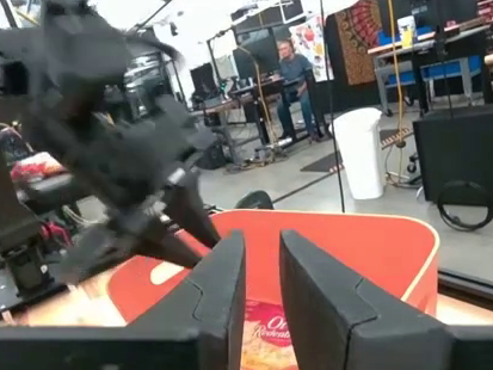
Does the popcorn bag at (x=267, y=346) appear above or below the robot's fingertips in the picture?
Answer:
below
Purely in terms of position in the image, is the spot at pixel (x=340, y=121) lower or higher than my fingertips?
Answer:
higher
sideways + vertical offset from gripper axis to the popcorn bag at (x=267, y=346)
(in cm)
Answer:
right 2.5, down 21.3
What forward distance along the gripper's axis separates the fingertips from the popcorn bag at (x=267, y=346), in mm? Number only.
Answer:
180
